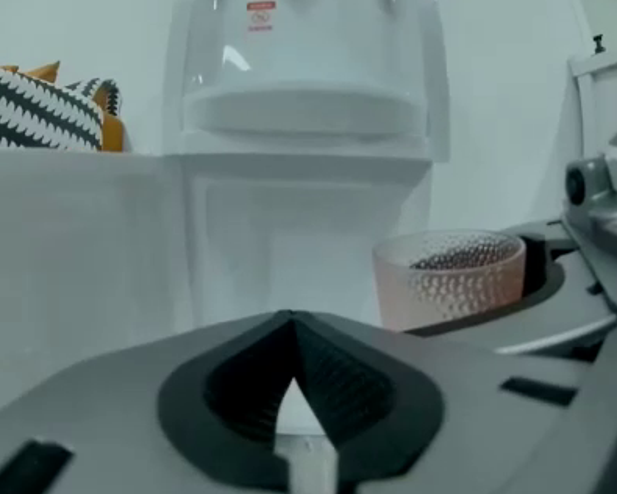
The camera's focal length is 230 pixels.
Quick one: depth of the white dispenser seen at (300, 108)?
Options: 36cm | 17cm
Answer: 17cm
Could you tell me how far apart point (221, 291) and the white dispenser seen at (300, 108) really are?
Options: 35cm | 25cm | 18cm
Answer: 25cm
From point (369, 146), how far is point (433, 69)?
Options: 12cm | 6cm | 21cm | 39cm
Answer: 12cm
Guess how far point (433, 69) is from the lens.
Options: 10cm | 3cm | 6cm | 18cm
Answer: 18cm
How far from the camera would you say point (221, 291) is?
Options: 62cm | 16cm | 8cm | 31cm
Answer: 31cm
19cm: is point (224, 166) farther than that from the camera?
Options: No | Yes
Answer: Yes
How far off is point (369, 146) from whoever took this picture?
Options: 30cm | 20cm
Answer: 20cm
What's the z-distance of point (294, 196) from the camera?
Options: 13cm | 27cm | 6cm | 57cm
Answer: 27cm
